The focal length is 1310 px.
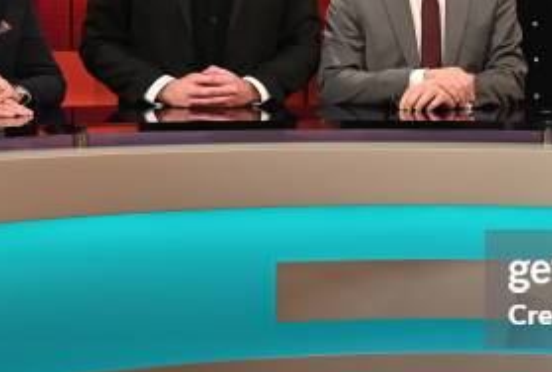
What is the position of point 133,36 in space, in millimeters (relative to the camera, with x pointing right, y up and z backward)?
(-318, 335, -2967)

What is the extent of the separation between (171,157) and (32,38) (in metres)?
0.92

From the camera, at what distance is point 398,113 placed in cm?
228

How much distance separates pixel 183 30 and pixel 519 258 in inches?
52.0

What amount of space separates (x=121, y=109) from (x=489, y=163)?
0.74 metres

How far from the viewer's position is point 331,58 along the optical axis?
275cm

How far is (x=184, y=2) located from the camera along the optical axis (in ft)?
9.58

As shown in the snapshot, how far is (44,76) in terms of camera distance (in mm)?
2631

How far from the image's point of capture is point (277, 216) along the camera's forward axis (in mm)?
1904

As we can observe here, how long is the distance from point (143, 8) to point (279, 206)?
1.18 meters

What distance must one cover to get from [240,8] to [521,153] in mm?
1191

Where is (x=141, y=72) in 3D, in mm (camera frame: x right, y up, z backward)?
(-282, 240, -2790)

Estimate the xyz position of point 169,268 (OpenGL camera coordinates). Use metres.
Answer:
(-0.15, -0.12, -1.89)

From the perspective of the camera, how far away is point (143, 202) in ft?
6.07

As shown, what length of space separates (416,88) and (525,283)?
2.23 ft

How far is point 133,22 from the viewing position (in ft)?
9.70

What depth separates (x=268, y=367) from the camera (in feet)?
6.25

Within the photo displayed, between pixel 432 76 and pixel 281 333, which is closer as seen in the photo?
pixel 281 333

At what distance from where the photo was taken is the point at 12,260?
1.83 meters

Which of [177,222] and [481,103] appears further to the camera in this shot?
[481,103]

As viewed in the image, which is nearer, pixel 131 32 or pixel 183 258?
pixel 183 258
